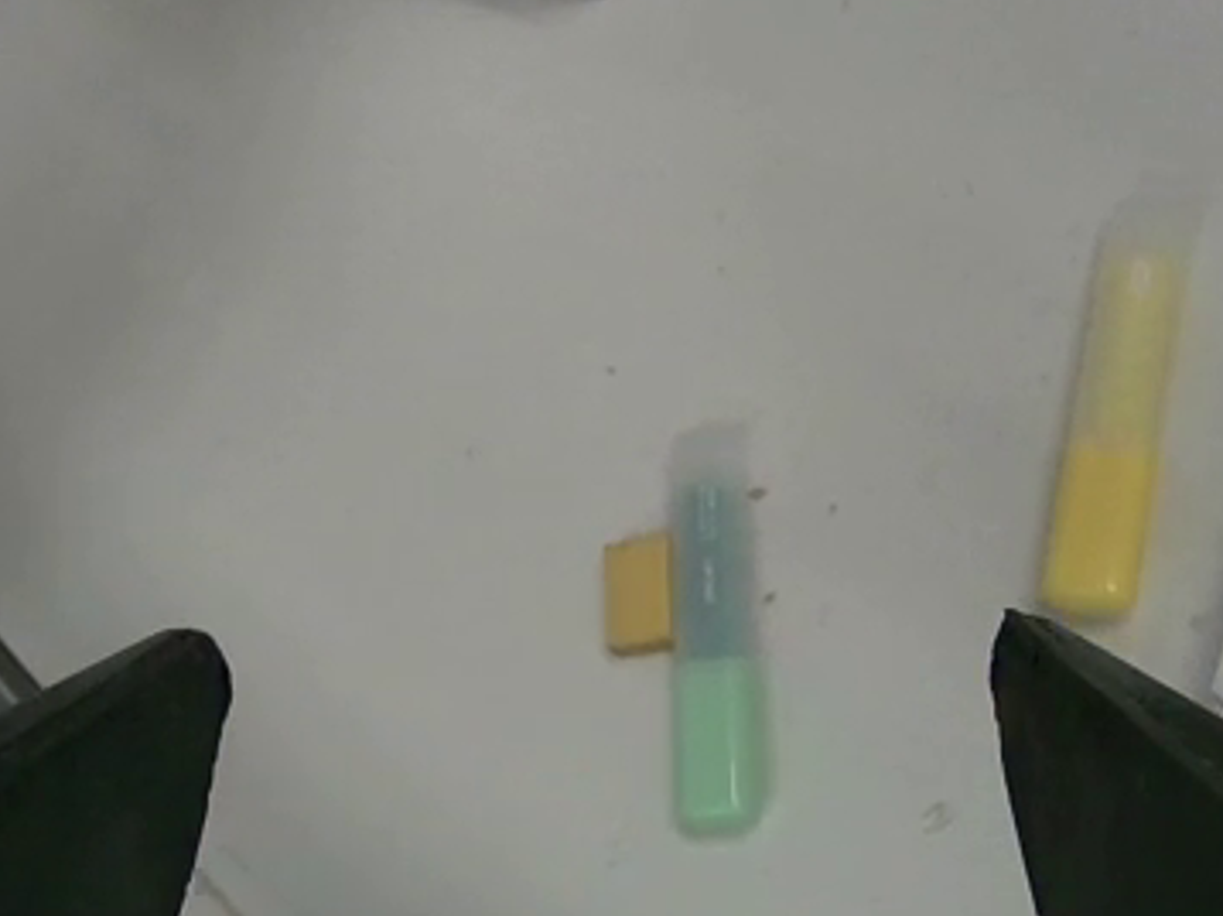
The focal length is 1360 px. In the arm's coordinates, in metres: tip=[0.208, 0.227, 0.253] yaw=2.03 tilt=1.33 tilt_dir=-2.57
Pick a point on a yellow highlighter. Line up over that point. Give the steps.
Yellow highlighter: pixel (1115, 456)
Where the gripper would land: (1019, 901)
Error right in the picture: about 0.041 m
Error up in the picture: about 0.107 m
Picture right, in the arm's axes = (cos(yaw), sin(yaw)) = (cos(2.03), sin(2.03)) = (-0.443, 0.896)
Picture up, in the arm's axes = (-sin(yaw), cos(yaw)) = (-0.896, -0.443)
Move = error right * picture right + error up * picture up = 0.041 * (-0.443, 0.896) + 0.107 * (-0.896, -0.443) = (-0.114, -0.011) m
Target = tip + move = (0.208, 0.227) + (-0.114, -0.011) = (0.094, 0.216) m
Distance to move = sqrt((-0.114)^2 + (-0.011)^2) = 0.115 m
Already lined up (within 0.02 m)? 0.115 >= 0.02, so no
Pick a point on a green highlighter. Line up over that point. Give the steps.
Green highlighter: pixel (715, 678)
Where the gripper would land: (1019, 901)
Error right in the picture: about -0.074 m
Error up in the picture: about 0.063 m
Picture right, in the arm's axes = (cos(yaw), sin(yaw)) = (cos(2.03), sin(2.03)) = (-0.443, 0.896)
Picture up, in the arm's axes = (-sin(yaw), cos(yaw)) = (-0.896, -0.443)
Move = error right * picture right + error up * picture up = -0.074 * (-0.443, 0.896) + 0.063 * (-0.896, -0.443) = (-0.024, -0.094) m
Target = tip + move = (0.208, 0.227) + (-0.024, -0.094) = (0.184, 0.133) m
Distance to move = sqrt((-0.024)^2 + (-0.094)^2) = 0.097 m
Already lined up (within 0.02 m)? 0.097 >= 0.02, so no
